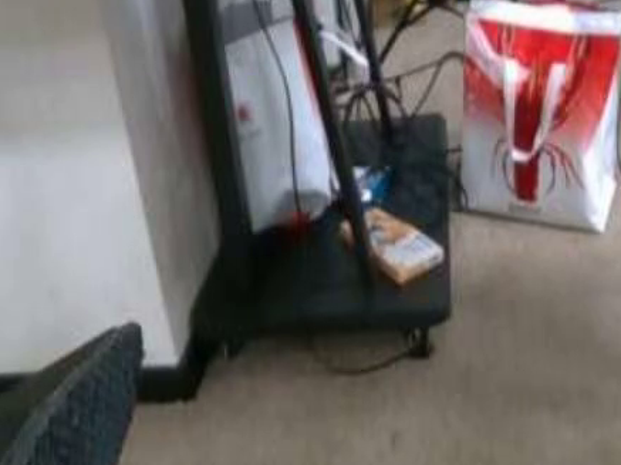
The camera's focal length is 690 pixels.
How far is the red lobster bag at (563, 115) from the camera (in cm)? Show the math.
Real span: about 27.4 cm
Opposite edges: (464, 110), (618, 119)
Apparent span = sqrt((618 - 464)^2 + (119 - 110)^2) = 154 px
Depth = focal length * real span / apparent span = 690 * 27.4 / 154 = 122.8 cm
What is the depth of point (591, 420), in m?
0.934
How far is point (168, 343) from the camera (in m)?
1.022
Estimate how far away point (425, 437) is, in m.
0.945
